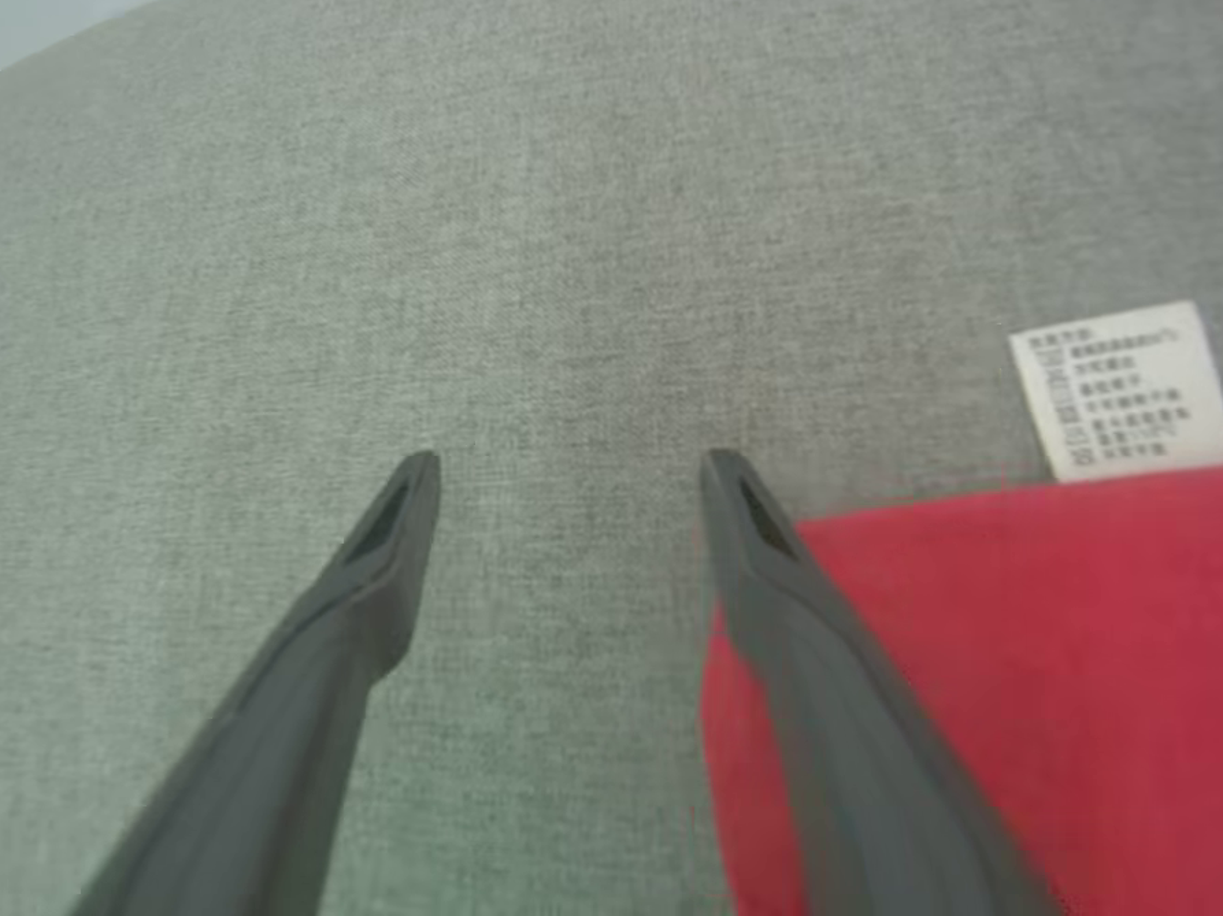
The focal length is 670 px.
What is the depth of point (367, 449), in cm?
12.7
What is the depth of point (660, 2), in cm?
13.7
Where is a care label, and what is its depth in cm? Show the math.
Position in the image: (1125, 388)
Edge pixels: (1032, 415), (1218, 378)
Size in pixels = sqrt((1218 - 1032)^2 + (415 - 378)^2) = 190 px
True size ≈ 2.7 cm
Depth = focal length * true size / size in pixels = 670 * 2.7 / 190 = 9.5 cm
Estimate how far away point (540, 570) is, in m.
0.11
